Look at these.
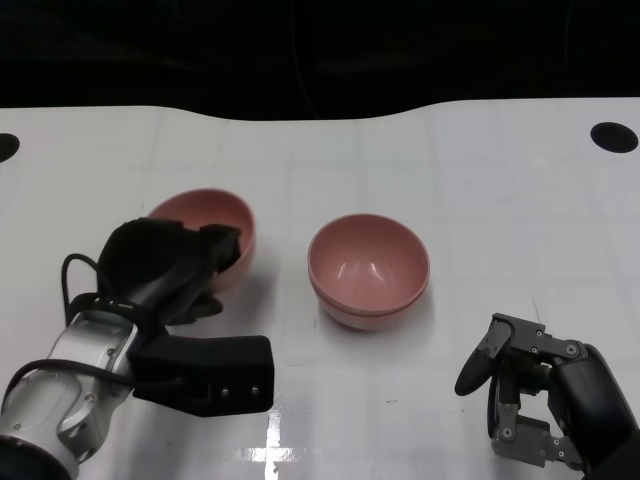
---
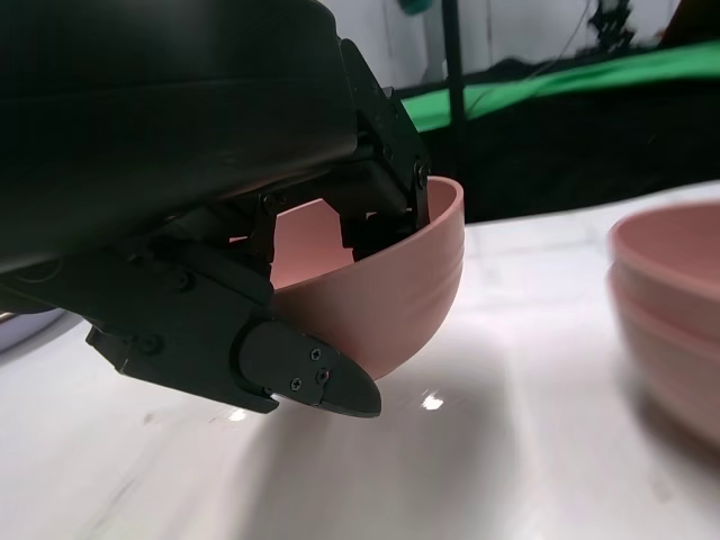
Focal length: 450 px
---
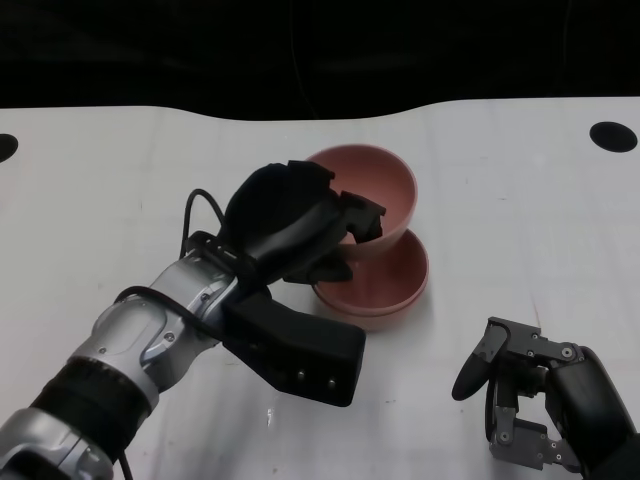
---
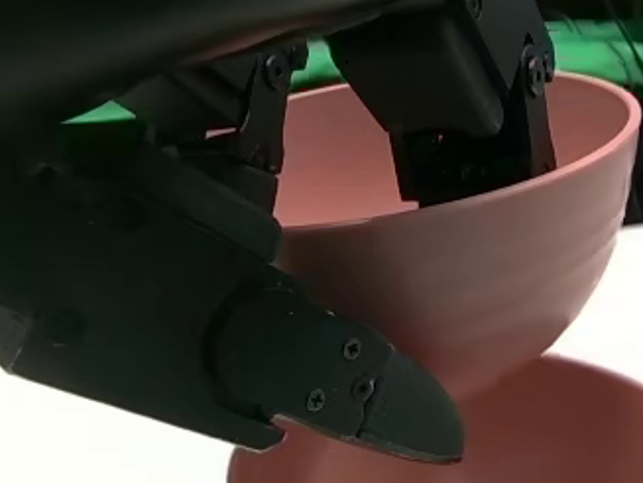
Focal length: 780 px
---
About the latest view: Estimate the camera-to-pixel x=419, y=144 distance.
14.5 centimetres
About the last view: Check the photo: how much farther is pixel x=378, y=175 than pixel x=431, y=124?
11.2 centimetres
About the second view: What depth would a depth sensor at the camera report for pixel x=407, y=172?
13.0 centimetres
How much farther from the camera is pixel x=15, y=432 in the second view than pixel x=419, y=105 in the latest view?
11.2 centimetres
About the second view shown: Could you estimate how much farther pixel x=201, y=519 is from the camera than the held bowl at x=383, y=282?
3.9 centimetres
